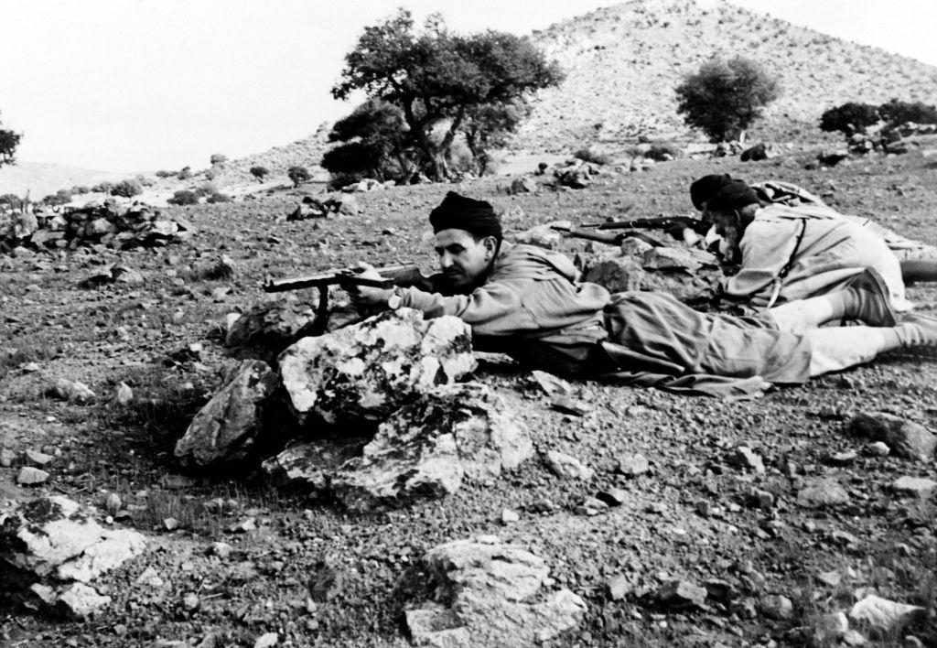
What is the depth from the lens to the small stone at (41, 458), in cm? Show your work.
Edge pixels: (25, 453), (53, 460)
True span across the line of sight ≈ 16.8 cm
Apparent span = √((53 − 25)² + (460 − 453)²) = 29 px
Focal length ≈ 750 px
Depth = focal length × true span / apparent span = 750 × 16.8 / 29 = 434.5 cm
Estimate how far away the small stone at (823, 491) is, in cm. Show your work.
Edge pixels: (796, 496), (848, 493)
True span across the line of sight ≈ 23.8 cm
Apparent span = √((848 − 796)² + (496 − 493)²) = 52 px
Depth = focal length × true span / apparent span = 750 × 23.8 / 52 = 343.3 cm
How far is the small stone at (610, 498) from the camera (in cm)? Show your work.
Edge pixels: (595, 497), (626, 497)
True span across the line of sight ≈ 14.4 cm
Apparent span = 626 − 595 = 31 px
Depth = focal length × true span / apparent span = 750 × 14.4 / 31 = 348.4 cm
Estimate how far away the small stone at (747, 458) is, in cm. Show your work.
Edge pixels: (733, 448), (764, 472)
True span across the line of sight ≈ 20.0 cm
Apparent span = √((764 − 733)² + (472 − 448)²) = 39 px
Depth = focal length × true span / apparent span = 750 × 20.0 / 39 = 384.6 cm
